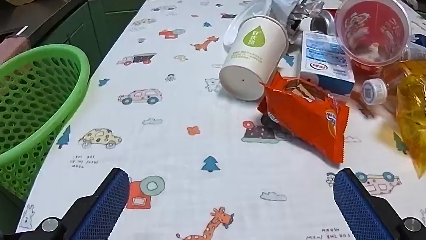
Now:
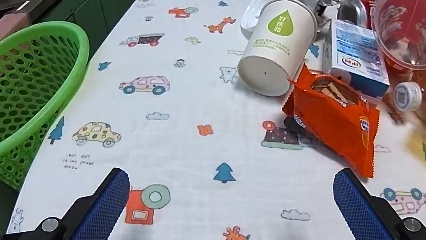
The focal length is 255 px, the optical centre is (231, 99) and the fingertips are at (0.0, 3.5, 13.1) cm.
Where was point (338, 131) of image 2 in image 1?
[307, 123]
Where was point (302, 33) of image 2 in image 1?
[273, 44]
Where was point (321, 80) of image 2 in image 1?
[292, 83]
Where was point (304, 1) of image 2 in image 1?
[277, 16]
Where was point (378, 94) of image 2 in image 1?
[345, 91]
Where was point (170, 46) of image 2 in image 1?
[161, 63]
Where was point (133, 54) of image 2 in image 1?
[128, 72]
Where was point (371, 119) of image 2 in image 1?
[340, 113]
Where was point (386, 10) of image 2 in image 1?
[349, 17]
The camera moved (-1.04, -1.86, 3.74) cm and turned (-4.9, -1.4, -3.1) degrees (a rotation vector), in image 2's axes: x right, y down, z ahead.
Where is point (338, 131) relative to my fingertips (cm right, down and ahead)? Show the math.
Same point in image 1: (307, 123)
Lens distortion: small
Without the rotation = (307, 123) rotated by (4.9, 1.4, 3.1) degrees = (313, 105)
Disparity in y = 105 - 131 = -26 px
Pixels from centre = 105 - 99 = 6 px
Depth = (focal length · move down - pixels from centre · move ahead) / disparity = (255 · (-1.86) - 6 · 3.74) / (-26) = (-474.3 - 22.44) / (-26) = -496.74 / (-26) = 19.1 cm
Right of the camera ≈ 8.6 cm
Down from the camera ≈ 2.6 cm
From the fingertips = (right, down, depth) - fingertips = (8.6, 2.6, 19.1) - (0.0, 3.5, 13.1) = (8.6, -0.9, 6.0) cm
Between the fingers? no
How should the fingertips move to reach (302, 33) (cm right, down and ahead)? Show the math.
Same point in image 1: (273, 44)
Lens distortion: too large to triangulate
Depth by eye ≈ 23.3 cm
Right of the camera ≈ 6.8 cm
Down from the camera ≈ -6.3 cm
From the fingertips = (right, down, depth) - fingertips = (6.8, -6.3, 23.3) - (0.0, 3.5, 13.1) = (6.8, -9.8, 10.2) cm
Between the fingers? no
